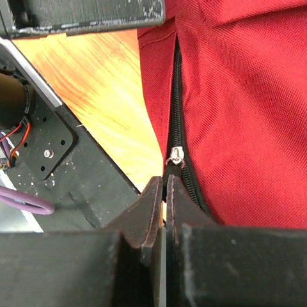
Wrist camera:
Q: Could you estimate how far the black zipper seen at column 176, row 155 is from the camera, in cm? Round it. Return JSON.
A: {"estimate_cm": 22}
